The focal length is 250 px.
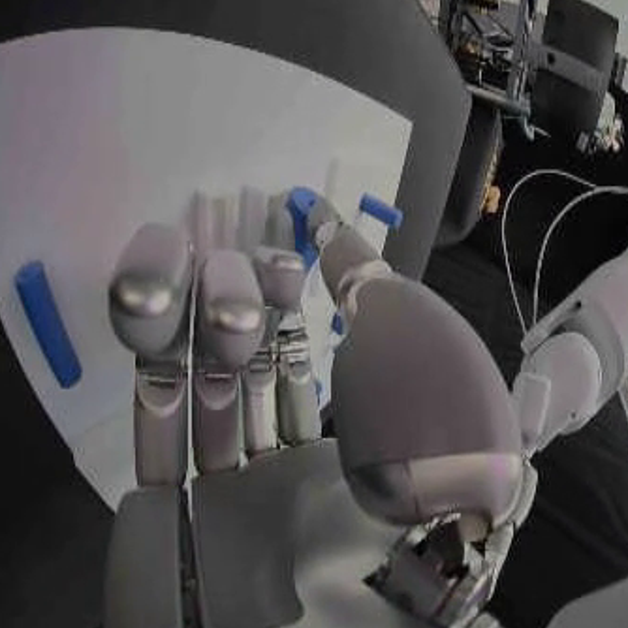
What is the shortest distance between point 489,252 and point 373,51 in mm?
2985

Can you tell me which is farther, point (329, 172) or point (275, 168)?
point (329, 172)

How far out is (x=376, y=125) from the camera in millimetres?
212

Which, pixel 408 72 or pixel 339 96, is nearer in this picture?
pixel 339 96

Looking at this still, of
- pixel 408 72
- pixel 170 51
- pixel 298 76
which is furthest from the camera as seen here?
pixel 408 72

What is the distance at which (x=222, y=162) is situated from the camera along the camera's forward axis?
12.3 centimetres

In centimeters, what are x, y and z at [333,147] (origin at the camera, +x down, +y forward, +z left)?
(-10.6, 18.2, -1.6)

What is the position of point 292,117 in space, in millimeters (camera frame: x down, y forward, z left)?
(-101, 142, 14)

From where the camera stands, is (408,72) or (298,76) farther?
(408,72)

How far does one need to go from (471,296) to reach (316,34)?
2.037 m

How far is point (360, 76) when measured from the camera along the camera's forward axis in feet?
0.564

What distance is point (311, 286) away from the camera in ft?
0.780

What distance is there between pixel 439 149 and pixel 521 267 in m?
2.746

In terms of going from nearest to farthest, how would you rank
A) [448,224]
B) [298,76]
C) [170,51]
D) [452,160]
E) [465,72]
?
[170,51], [298,76], [452,160], [465,72], [448,224]

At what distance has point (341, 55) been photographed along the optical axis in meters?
0.148

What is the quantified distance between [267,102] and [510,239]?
302.8 cm

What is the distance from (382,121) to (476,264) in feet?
8.416

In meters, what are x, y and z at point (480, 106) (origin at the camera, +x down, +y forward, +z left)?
(-0.790, 0.883, -0.803)

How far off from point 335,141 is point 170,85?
13.1 cm

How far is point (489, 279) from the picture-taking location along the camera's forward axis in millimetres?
2055

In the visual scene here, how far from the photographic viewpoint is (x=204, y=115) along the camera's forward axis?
103 mm

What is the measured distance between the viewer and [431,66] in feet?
0.812

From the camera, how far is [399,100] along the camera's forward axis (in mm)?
230
